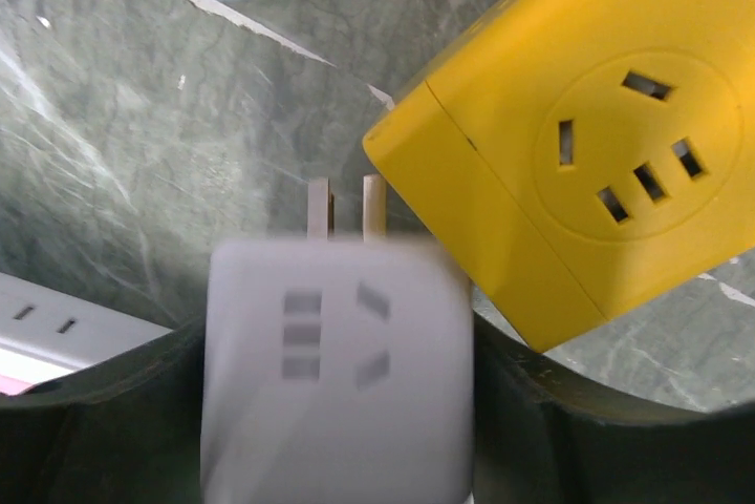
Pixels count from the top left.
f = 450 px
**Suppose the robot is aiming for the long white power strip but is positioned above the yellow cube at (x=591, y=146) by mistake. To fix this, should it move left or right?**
left

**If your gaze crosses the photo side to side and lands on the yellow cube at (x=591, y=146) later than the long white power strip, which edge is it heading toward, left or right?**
right

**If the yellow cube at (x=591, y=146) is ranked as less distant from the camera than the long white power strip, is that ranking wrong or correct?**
correct

